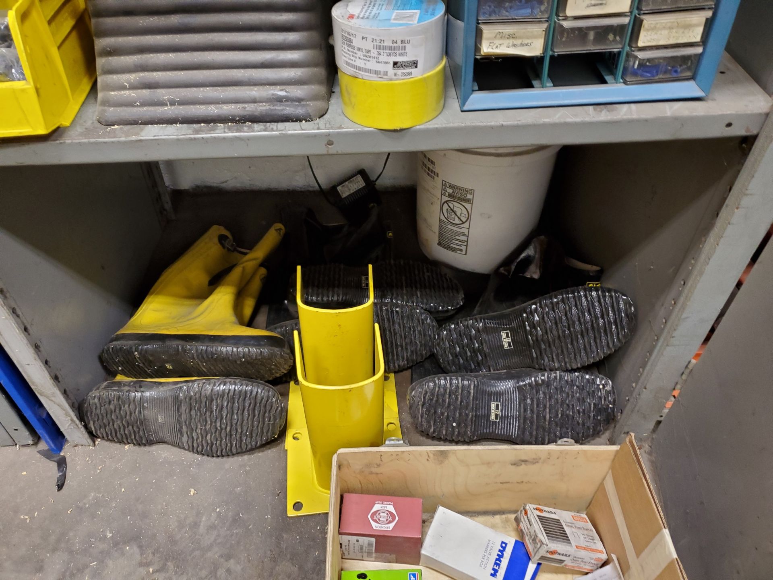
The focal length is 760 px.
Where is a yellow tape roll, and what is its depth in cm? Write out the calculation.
Pixel: (393, 100)
Endpoints: (342, 104), (444, 96)
Apparent size = √((444 − 342)² + (104 − 96)²) = 102 px
Physical size ≈ 12.3 cm
Distance from the camera = focal length × physical size ÷ apparent size = 760 × 12.3 ÷ 102 = 91.6 cm
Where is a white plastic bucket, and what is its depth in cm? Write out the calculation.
Pixel: (481, 202)
Endpoints: (419, 243), (560, 148)
Apparent size = √((560 − 419)² + (243 − 148)²) = 170 px
Physical size ≈ 30.4 cm
Distance from the camera = focal length × physical size ÷ apparent size = 760 × 30.4 ÷ 170 = 135.9 cm
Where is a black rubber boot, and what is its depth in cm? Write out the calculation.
Pixel: (513, 406)
Endpoints: (408, 406), (614, 404)
Apparent size = √((614 − 408)² + (406 − 404)²) = 206 px
Physical size ≈ 33.7 cm
Distance from the camera = focal length × physical size ÷ apparent size = 760 × 33.7 ÷ 206 = 124.3 cm
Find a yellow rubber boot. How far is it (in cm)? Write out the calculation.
Pixel: (187, 413)
Endpoints: (80, 410), (286, 416)
Apparent size = √((286 − 80)² + (416 − 410)²) = 206 px
Physical size ≈ 33.4 cm
Distance from the camera = focal length × physical size ÷ apparent size = 760 × 33.4 ÷ 206 = 123.2 cm
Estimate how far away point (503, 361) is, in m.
1.301
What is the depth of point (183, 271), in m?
1.442
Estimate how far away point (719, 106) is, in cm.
94.0
